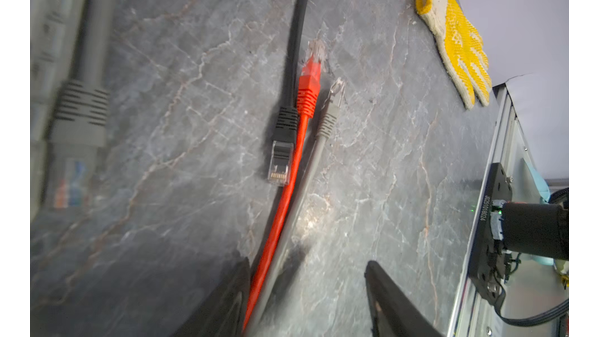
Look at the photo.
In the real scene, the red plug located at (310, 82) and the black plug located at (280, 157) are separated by 49 millimeters, point to point.
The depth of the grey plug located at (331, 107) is 132 millimeters.
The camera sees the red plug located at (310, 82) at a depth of 119 millimeters.
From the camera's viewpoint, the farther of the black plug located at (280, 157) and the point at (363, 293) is the point at (363, 293).
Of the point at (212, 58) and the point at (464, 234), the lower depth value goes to the point at (212, 58).
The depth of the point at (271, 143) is 115 millimeters.
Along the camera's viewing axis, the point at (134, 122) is 82 millimeters out.
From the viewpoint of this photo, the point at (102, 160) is 76 millimeters away.
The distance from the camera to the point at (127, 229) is 78 millimeters.
